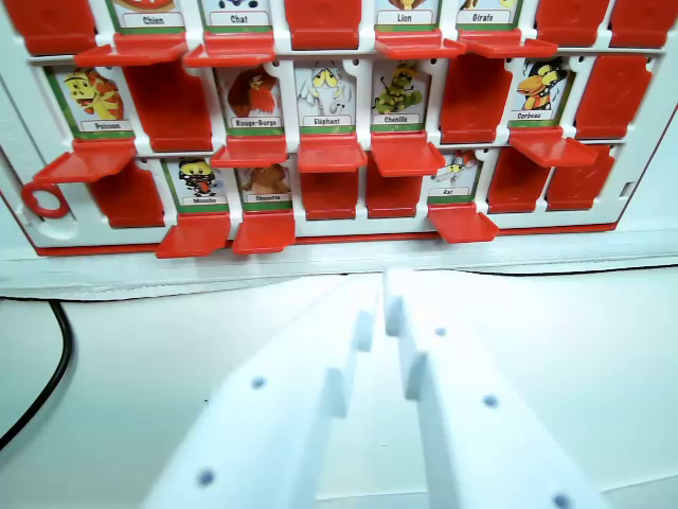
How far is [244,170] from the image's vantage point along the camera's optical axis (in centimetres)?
17.8

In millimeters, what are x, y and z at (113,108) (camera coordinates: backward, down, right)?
(-152, -55, -93)

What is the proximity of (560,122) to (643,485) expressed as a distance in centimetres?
21.7

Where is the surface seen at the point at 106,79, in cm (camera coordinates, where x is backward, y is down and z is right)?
(-14.5, -6.4, -9.2)

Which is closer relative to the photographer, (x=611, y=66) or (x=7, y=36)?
(x=7, y=36)

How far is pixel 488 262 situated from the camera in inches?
8.48

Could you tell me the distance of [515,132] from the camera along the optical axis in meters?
0.171

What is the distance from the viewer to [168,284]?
0.670 feet

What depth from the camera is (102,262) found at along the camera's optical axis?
0.197 meters

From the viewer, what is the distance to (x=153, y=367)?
0.205m

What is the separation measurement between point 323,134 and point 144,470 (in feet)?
0.653

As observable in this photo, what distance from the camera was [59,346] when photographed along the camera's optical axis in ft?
0.665

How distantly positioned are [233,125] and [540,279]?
19.6cm

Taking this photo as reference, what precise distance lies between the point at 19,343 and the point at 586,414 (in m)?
0.325

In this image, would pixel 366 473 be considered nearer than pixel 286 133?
No

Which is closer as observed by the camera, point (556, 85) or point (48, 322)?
point (556, 85)

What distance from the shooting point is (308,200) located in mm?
183

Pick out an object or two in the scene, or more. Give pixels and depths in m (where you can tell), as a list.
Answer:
- black cable (68, 343)
- Rouge-Gorge (254, 100): 0.158 m
- red ring (41, 198)
- Corbeau card (542, 94): 0.167 m
- white game board (351, 150): 0.155 m
- white table (594, 340): 0.222 m
